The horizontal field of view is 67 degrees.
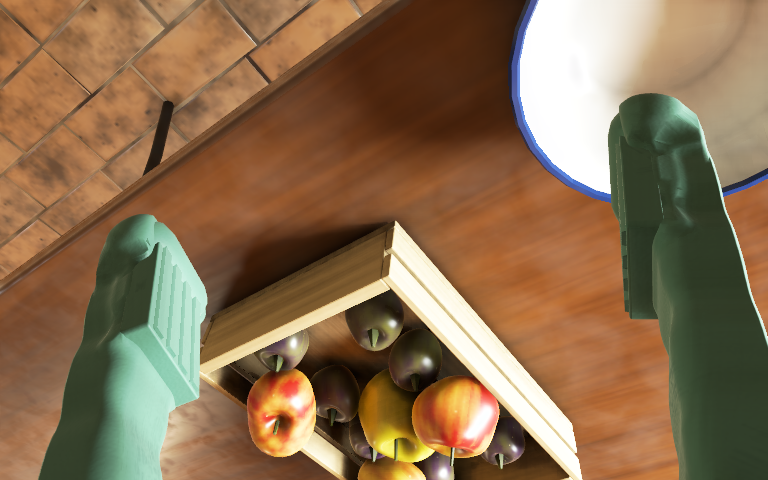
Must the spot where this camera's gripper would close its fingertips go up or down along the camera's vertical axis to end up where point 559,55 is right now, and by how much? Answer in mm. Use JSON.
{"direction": "up", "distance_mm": 97}

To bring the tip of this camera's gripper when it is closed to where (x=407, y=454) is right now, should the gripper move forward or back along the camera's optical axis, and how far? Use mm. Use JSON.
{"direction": "forward", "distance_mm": 357}

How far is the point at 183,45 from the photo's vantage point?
114.9cm

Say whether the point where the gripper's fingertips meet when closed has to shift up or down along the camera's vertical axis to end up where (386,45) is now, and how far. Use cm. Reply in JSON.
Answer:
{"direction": "up", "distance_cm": 10.9}

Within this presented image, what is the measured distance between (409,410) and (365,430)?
0.043m

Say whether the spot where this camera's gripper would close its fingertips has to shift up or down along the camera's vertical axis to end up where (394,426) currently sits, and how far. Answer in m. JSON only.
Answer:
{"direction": "down", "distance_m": 0.158}

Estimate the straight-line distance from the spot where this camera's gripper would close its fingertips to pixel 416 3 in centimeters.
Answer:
23.3

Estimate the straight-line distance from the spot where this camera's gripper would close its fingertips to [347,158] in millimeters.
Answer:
270

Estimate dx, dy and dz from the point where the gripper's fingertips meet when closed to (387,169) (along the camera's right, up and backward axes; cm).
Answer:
(0.1, 4.2, -26.8)

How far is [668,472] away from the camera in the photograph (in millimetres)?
614

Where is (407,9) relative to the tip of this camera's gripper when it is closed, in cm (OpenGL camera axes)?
(1.2, 12.5, -19.7)

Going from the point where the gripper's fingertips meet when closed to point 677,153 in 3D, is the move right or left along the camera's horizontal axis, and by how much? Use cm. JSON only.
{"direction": "right", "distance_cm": 5.2}

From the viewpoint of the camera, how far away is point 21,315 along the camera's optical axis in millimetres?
539

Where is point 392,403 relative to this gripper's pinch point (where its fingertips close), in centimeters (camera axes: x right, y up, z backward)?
(0.6, -14.2, -34.8)

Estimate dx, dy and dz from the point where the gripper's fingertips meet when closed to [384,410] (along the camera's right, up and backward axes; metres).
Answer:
(-0.001, -0.147, -0.346)

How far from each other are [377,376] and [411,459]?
7.4 cm

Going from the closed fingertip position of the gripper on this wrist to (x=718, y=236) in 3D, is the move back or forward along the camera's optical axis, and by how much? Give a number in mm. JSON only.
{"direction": "back", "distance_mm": 49}

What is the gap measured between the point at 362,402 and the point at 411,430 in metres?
0.051

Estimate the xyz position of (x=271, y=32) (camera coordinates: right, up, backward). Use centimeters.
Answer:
(-21.6, 39.8, -111.9)

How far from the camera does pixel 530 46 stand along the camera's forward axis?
0.309 meters
